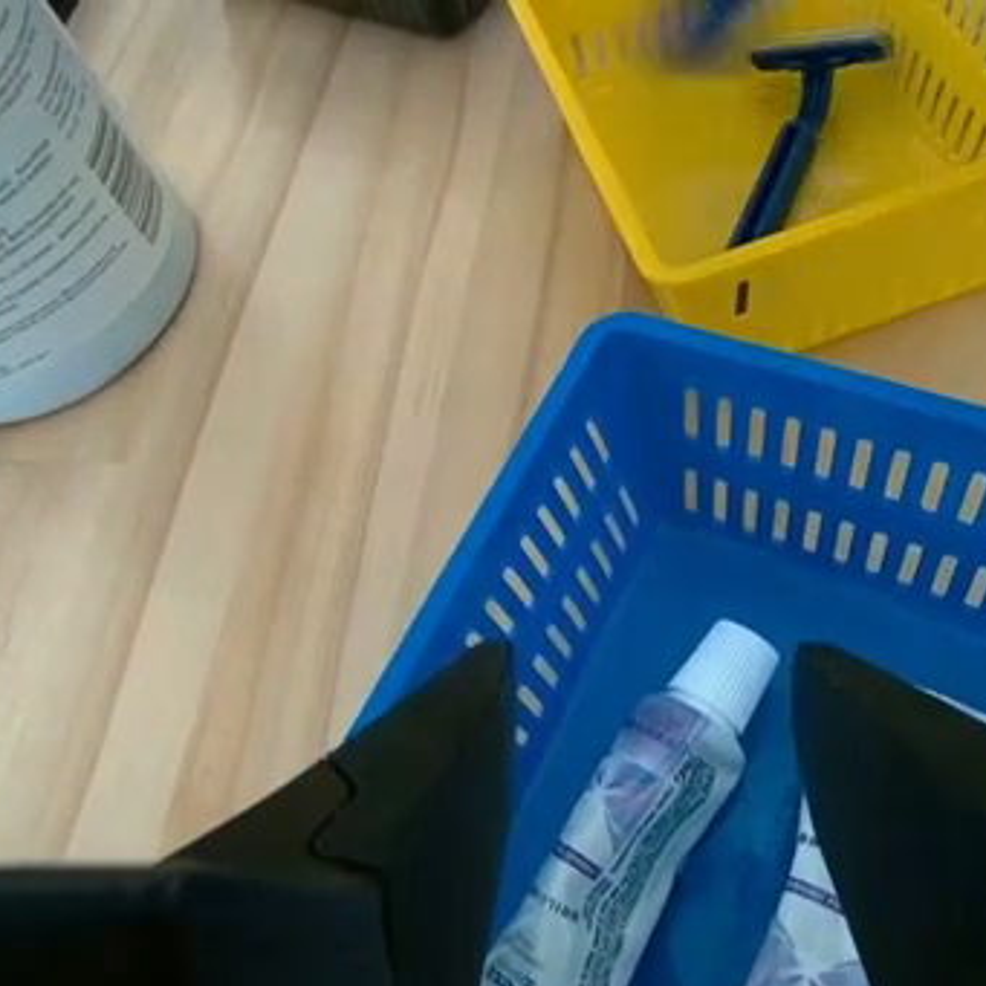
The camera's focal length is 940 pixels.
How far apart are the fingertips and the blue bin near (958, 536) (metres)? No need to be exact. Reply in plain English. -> The separation between the fingertips and the blue bin near (958, 536) measures 0.10 m.
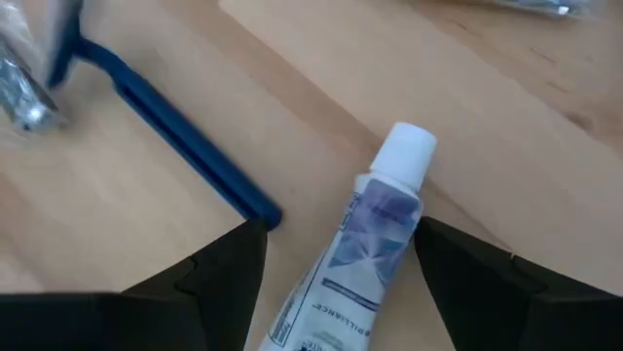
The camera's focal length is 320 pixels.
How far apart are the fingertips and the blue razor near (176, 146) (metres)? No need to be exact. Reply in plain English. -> The separation between the fingertips and the blue razor near (176, 146) measures 0.07 m.
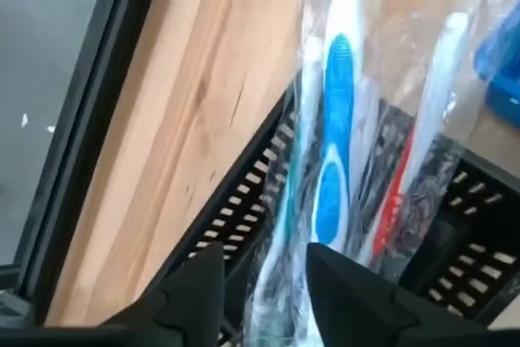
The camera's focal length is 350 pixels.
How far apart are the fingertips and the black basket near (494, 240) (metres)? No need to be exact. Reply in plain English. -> The separation between the fingertips and the black basket near (494, 240) measures 0.10 m.
